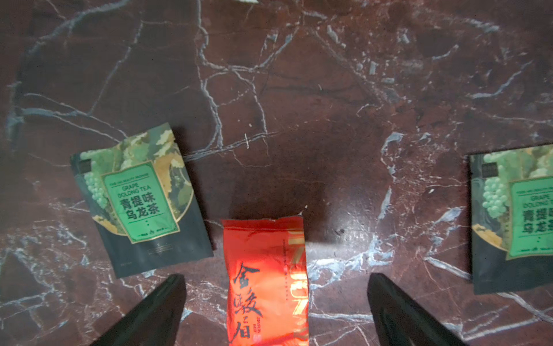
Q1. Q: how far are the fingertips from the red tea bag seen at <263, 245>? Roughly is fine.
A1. 31 mm

